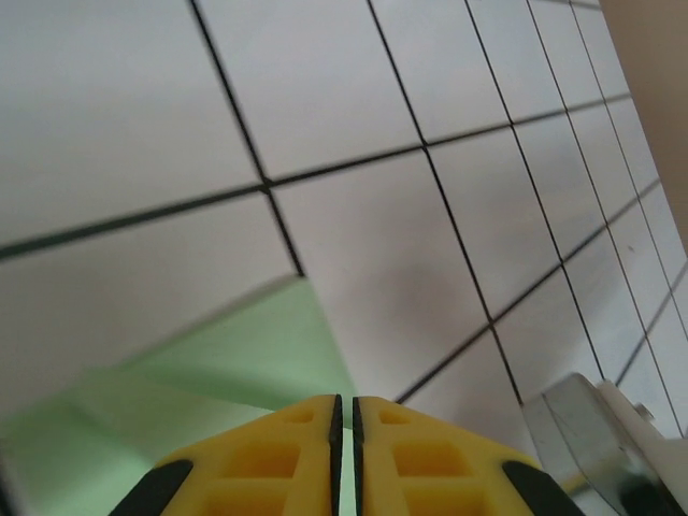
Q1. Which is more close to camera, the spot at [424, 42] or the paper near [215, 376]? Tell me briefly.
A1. The paper near [215, 376], I think.

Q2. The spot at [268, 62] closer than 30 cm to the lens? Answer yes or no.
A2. yes

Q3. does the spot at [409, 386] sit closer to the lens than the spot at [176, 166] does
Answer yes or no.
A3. no

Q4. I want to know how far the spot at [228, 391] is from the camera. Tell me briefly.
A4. Estimated at 13 cm.

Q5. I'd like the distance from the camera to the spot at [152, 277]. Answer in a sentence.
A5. The depth is 13 cm.

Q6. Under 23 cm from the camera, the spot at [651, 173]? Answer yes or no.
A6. no

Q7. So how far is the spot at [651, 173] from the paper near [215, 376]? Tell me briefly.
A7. Roughly 52 cm in a straight line.

